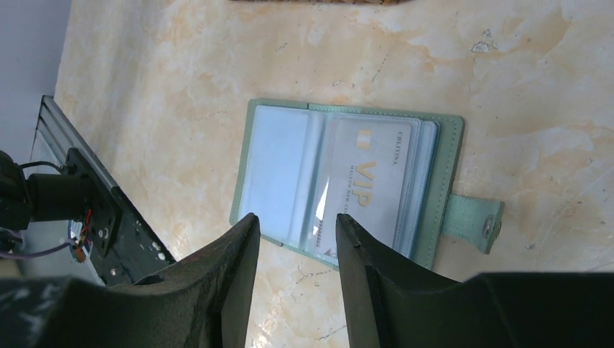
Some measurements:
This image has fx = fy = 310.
### How far in front of the tool tip does the wallet at column 357, row 161 sit along the gripper's axis, ignoring sideways offset?
0.049 metres

### Right or left: which way to slide the gripper toward the wallet at column 357, row 161?
Right

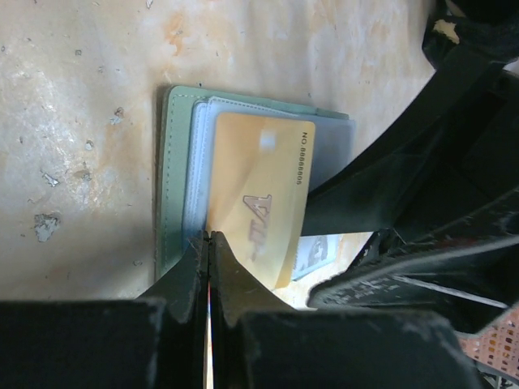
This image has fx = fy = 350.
### How far in front of the tool tip does the tan-gold credit card at column 264, row 145 sit along the gripper's axis, ignoring sideways offset?
0.033 metres

### Right or left: which way to slide the gripper toward the tan-gold credit card at column 264, row 145?
Right

